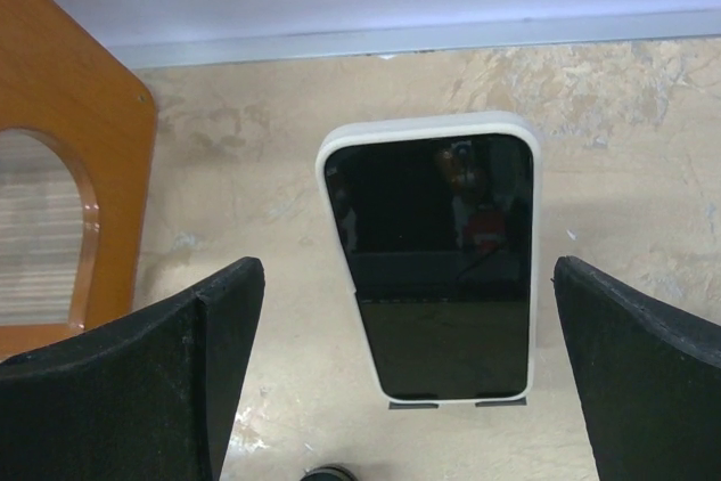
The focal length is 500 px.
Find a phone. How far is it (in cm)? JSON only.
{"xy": [429, 181], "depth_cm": 16.4}
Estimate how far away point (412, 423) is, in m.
0.29
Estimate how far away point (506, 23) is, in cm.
37.4
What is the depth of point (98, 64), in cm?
30.6
